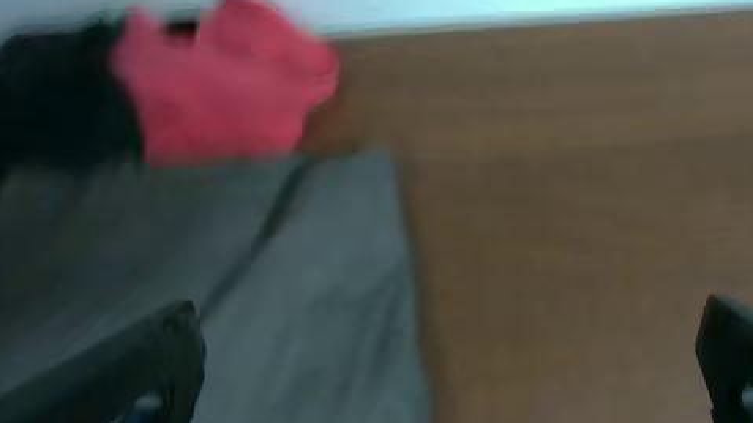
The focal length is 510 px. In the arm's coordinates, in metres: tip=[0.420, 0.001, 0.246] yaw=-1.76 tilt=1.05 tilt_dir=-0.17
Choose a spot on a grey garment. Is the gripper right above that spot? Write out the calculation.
Grey garment: at (185, 284)
Where the gripper would land: below the picture
Offset right in the picture ≈ -0.172 m
Offset up in the picture ≈ 0.079 m
Picture right, in the arm's axes = (cos(yaw), sin(yaw)) = (cos(-1.76), sin(-1.76)) = (-0.188, -0.982)
Picture up, in the arm's axes = (-sin(yaw), cos(yaw)) = (0.982, -0.188)
Move = offset right × picture right + offset up × picture up = -0.172 × (-0.188, -0.982) + 0.079 × (0.982, -0.188) = (0.110, 0.154) m
New position = tip + move = (0.420, 0.001) + (0.110, 0.154) = (0.530, 0.155) m
Length of the move = √(0.110² + 0.154²) = 0.189 m
Lined up (within 0.02 m)? 0.189 ≥ 0.02, so no
